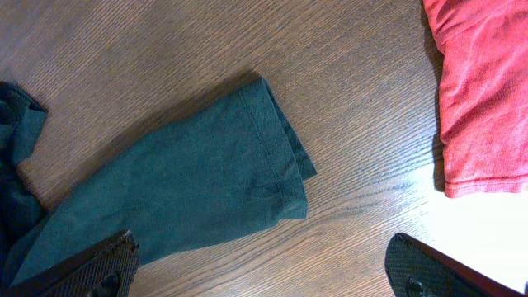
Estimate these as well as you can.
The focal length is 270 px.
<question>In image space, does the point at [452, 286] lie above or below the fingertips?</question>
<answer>below</answer>
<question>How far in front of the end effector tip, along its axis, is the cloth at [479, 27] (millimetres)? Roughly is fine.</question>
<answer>157</answer>
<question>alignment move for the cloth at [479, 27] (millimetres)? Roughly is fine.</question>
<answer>right by 170, then up by 70</answer>
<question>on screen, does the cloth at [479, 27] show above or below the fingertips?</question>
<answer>above</answer>
